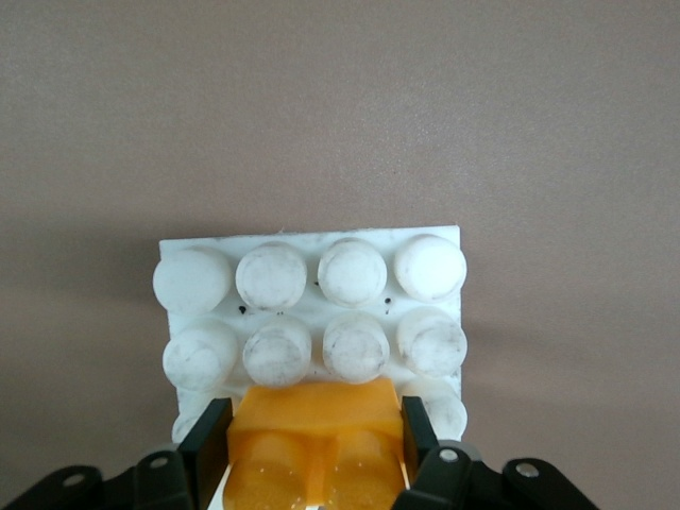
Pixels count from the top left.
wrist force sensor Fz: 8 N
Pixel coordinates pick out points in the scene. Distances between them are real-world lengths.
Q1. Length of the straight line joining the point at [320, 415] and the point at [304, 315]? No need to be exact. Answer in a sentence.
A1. The segment joining the point at [320, 415] and the point at [304, 315] has a length of 0.04 metres.

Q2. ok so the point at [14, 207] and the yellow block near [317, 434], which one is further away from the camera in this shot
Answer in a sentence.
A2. Between the point at [14, 207] and the yellow block near [317, 434], the greater distance from the camera belongs to the point at [14, 207].

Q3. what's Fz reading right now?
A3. 8 N

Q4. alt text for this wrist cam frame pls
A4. A black gripper holds a translucent orange block over a white studded block on a plain brownish surface.

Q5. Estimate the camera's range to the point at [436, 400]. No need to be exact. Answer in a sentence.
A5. The photo places the point at [436, 400] at a depth of 0.17 metres.

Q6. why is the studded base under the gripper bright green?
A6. It's not green, it's white.

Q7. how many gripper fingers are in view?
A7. Two.

